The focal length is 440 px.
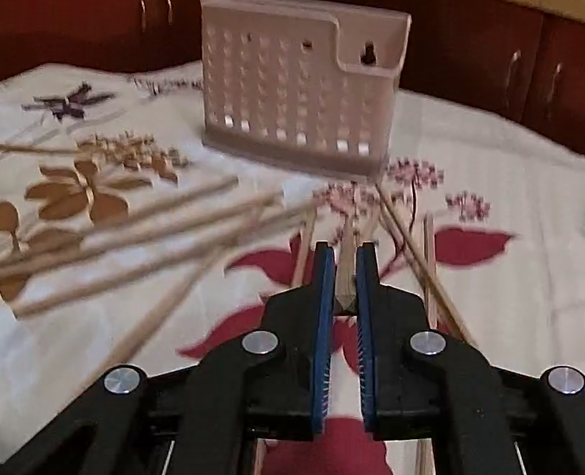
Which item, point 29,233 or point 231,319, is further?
point 29,233

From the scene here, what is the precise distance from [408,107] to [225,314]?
44.4 cm

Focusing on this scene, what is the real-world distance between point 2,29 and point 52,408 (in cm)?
84.7

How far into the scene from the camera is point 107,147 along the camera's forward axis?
0.424 metres

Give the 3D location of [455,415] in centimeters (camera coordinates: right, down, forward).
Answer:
(2.5, 3.0, 6.5)

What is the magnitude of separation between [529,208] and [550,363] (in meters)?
0.186

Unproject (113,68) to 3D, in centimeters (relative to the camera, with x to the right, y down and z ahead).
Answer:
(-41.6, -36.0, 89.1)

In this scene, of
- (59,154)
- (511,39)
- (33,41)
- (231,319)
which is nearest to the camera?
(231,319)

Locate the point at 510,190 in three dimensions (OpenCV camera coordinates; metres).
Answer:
(0.211, -0.039, 0.392)

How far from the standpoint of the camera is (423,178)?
0.408m

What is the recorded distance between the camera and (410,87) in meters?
0.850

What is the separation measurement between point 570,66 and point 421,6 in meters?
0.324

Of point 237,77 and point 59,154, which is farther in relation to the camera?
point 59,154

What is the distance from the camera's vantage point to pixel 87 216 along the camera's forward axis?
0.333 m

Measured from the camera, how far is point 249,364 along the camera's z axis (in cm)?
8.0

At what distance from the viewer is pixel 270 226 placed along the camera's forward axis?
0.341 meters

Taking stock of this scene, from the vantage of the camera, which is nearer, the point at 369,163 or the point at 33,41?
the point at 369,163

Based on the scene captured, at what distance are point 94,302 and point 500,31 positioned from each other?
723mm

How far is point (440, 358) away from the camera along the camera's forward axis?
3.08 inches

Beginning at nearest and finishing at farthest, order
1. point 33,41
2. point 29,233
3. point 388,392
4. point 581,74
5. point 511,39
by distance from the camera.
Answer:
point 388,392
point 29,233
point 581,74
point 511,39
point 33,41

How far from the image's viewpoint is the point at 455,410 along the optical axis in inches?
2.59

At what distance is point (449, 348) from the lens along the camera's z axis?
8.1cm

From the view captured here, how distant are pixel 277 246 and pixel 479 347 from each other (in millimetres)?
157
